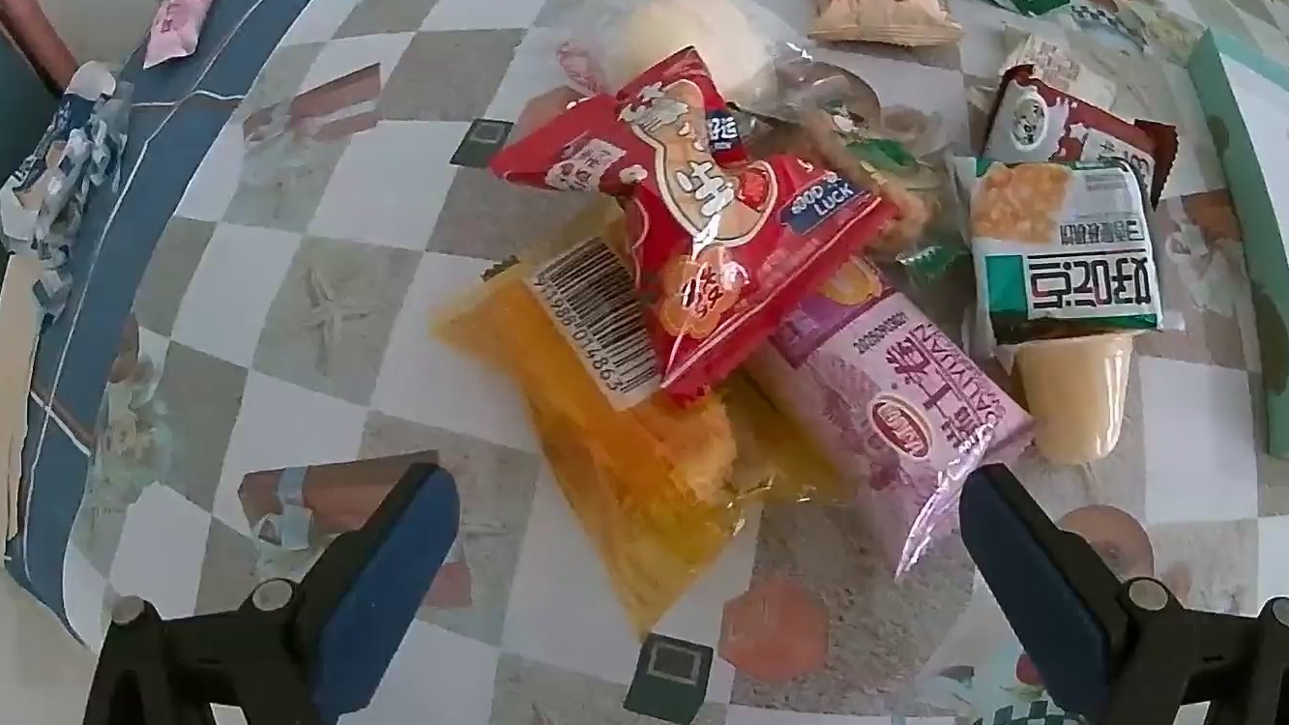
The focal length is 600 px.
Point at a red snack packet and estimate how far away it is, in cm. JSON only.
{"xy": [732, 238], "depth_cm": 13.3}
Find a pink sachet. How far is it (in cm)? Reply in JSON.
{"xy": [898, 408], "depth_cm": 13.6}
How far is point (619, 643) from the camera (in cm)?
14.5
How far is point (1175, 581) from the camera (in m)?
0.14
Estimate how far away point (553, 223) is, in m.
0.20
